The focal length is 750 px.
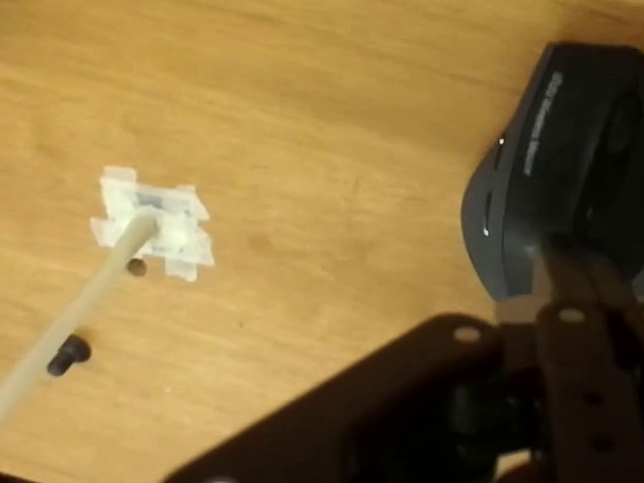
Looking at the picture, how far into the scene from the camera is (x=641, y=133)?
0.192 metres

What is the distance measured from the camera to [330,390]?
0.108 m

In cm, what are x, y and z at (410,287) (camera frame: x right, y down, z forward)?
(3.3, 1.7, 27.9)

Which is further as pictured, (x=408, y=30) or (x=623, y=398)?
(x=408, y=30)

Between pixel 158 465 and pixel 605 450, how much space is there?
1.042 feet

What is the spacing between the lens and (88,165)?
0.952ft

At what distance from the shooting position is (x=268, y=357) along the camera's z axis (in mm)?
318

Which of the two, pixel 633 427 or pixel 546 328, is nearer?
pixel 633 427

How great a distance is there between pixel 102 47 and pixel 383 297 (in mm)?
132

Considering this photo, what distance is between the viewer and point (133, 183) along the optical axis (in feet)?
0.947

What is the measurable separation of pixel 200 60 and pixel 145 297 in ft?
0.357

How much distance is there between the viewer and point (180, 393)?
34.3 cm

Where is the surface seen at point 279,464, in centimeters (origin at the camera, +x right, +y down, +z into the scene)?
(-0.5, 2.7, 9.5)

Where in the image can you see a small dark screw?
(68, 354)

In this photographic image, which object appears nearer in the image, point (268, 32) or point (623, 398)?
point (623, 398)

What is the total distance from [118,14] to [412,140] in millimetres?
105

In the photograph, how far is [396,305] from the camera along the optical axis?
28.5cm

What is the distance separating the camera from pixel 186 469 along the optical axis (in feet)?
0.315
